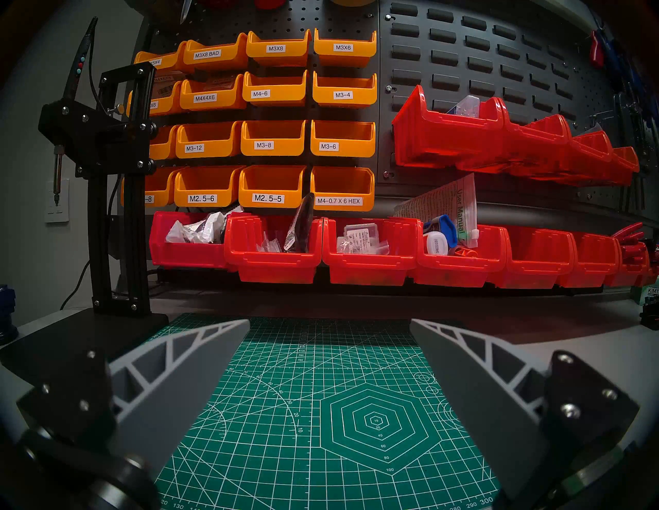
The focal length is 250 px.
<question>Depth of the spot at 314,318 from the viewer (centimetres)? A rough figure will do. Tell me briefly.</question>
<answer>Looking through the camera, the spot at 314,318 is about 39 centimetres away.</answer>
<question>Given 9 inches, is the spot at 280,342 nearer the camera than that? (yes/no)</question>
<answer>no</answer>
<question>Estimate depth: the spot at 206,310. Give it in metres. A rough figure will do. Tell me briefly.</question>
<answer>From where the picture was taken, the spot at 206,310 is about 0.40 metres away.</answer>
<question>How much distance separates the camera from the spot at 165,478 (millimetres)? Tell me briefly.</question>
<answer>From the viewpoint of this photo, the spot at 165,478 is 115 millimetres away.</answer>
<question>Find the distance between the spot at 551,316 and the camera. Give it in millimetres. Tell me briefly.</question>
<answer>The camera is separated from the spot at 551,316 by 402 millimetres.</answer>
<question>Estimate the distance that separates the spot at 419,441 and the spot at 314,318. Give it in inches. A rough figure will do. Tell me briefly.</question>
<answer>The spot at 314,318 lies at a distance from the spot at 419,441 of about 10 inches.</answer>
